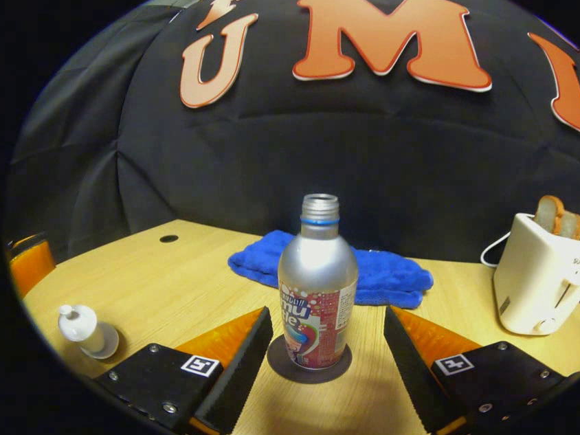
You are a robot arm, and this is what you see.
<question>Camera-to-point <387, 159> range in centimetres?</question>
<answer>33.8cm, roughly.</answer>
<question>How far is point <228, 110> from point <244, 142> in centimetres?</question>
<answer>~10.1cm</answer>
<question>Depth check: which is nearer the camera, point <218, 213> or point <348, 222>?</question>
<answer>Point <348, 222> is the nearer one.</answer>
<question>Let me know the depth of point <228, 110>. Answer in centimetres.</question>
<answer>43.2cm from the camera.</answer>
<question>please estimate depth for point <244, 142>
Answer in centimetres.</question>
<answer>Roughly 45.0cm.</answer>
<question>Please tell me the depth of point <207, 124> as seen from the camera. Answer in centimetres.</question>
<answer>It's 47.7cm away.</answer>
<question>Could you tell me how far apart point <387, 159> and point <207, 124> really are in centimetres?</question>
<answer>Looks like 42.7cm.</answer>
<question>Find the depth of point <245, 111>. Answer in centimetres.</question>
<answer>I'd say 41.6cm.</answer>
